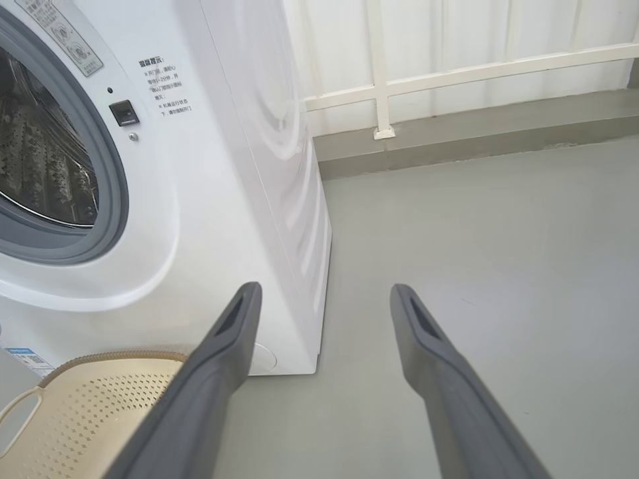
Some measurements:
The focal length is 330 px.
I'm trying to figure out if pixel <529, 361> or pixel <632, 184> is closer to the camera. Which?
A. pixel <529, 361>
B. pixel <632, 184>
A
what is distance of pixel <477, 360> to the camera
A. 519 mm
B. 1109 mm
A
For this image, is the camera closer to pixel <526, 392> or not, when compared with pixel <205, 53>?
A. Yes
B. No
B
